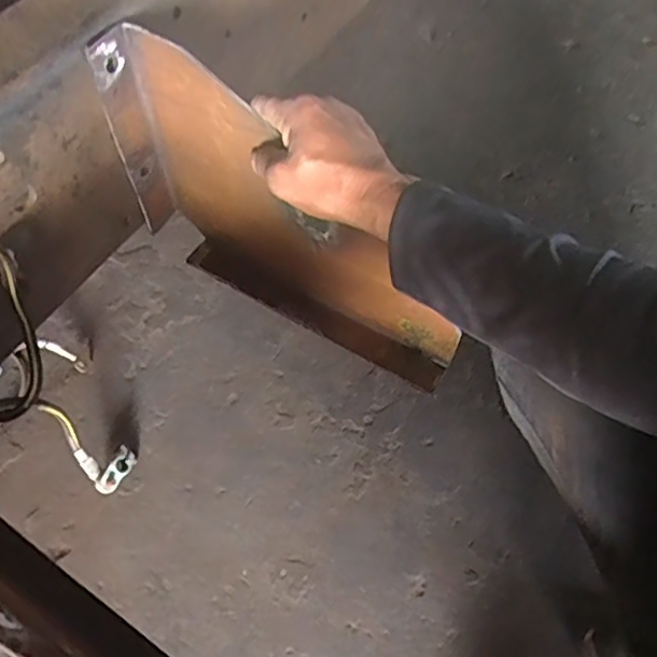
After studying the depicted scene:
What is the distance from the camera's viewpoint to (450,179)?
100.9 cm

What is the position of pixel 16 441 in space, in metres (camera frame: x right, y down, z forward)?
(-0.386, 0.139, 0.770)

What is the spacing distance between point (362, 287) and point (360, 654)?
38.6 centimetres

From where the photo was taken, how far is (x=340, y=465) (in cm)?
74.8

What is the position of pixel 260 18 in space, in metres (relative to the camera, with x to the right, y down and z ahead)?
(-0.070, -0.319, 0.640)

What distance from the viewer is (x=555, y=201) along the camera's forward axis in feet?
3.13

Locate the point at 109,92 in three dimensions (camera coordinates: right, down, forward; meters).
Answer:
(-0.177, -0.191, 0.501)

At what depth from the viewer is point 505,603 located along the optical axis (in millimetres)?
668

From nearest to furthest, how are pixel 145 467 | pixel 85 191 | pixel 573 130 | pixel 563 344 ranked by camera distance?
pixel 563 344 < pixel 85 191 < pixel 145 467 < pixel 573 130

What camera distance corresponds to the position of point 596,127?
39.99 inches

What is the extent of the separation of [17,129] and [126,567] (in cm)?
48.1

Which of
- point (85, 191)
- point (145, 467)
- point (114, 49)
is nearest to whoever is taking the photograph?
point (114, 49)

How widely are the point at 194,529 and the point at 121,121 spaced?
449mm

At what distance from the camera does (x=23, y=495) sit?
74.0 cm

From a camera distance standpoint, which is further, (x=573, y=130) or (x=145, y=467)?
(x=573, y=130)

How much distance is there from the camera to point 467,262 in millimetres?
404

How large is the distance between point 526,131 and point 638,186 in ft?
0.67

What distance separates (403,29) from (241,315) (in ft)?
2.32

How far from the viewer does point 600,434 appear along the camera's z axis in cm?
41.4

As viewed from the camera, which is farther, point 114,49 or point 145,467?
point 145,467

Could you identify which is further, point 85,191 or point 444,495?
point 444,495

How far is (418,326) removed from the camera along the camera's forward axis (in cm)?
57.5

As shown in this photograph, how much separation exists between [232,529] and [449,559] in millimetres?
248
